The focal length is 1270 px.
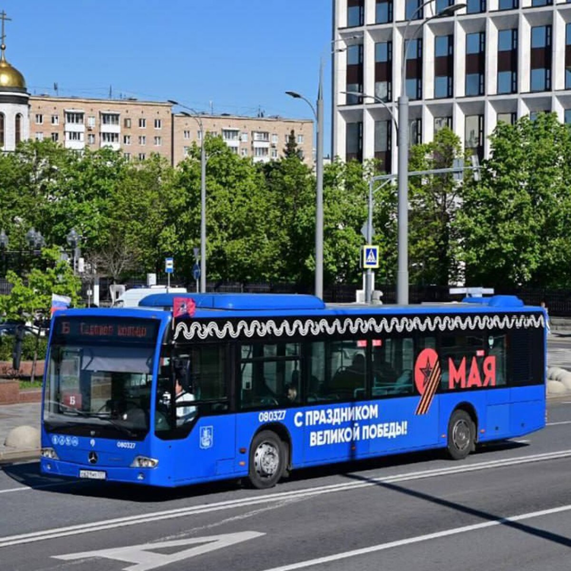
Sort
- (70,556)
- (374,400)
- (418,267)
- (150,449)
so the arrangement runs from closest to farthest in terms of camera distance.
1. (70,556)
2. (150,449)
3. (374,400)
4. (418,267)

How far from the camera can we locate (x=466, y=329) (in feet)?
65.4

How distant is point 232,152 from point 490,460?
189ft

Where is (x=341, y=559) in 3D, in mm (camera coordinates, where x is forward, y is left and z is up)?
(11625, -510, -2502)

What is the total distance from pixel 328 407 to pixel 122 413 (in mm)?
3410

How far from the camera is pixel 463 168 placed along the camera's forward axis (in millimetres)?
46188

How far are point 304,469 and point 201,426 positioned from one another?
3.79 m

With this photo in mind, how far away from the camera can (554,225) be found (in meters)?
62.7

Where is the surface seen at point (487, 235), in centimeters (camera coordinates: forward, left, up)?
(6331, -1003, 249)

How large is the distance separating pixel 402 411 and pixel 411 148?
5343 centimetres

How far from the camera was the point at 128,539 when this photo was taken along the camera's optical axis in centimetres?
1271

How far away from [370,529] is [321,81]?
21965 mm

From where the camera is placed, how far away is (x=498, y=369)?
2064cm

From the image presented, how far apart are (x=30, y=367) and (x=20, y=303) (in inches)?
67.8

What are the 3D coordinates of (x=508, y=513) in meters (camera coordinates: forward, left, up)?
(14.45, -2.53, -2.58)

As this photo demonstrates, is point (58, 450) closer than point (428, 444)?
Yes

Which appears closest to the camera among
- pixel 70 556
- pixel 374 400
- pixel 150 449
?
pixel 70 556

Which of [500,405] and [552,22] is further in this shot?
[552,22]

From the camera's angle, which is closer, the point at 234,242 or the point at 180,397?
the point at 180,397

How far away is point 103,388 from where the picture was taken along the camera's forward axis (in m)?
15.3

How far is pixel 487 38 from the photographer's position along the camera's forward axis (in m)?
76.4

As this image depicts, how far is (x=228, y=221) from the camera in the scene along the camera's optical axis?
7394 centimetres

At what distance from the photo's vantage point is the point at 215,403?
1573cm
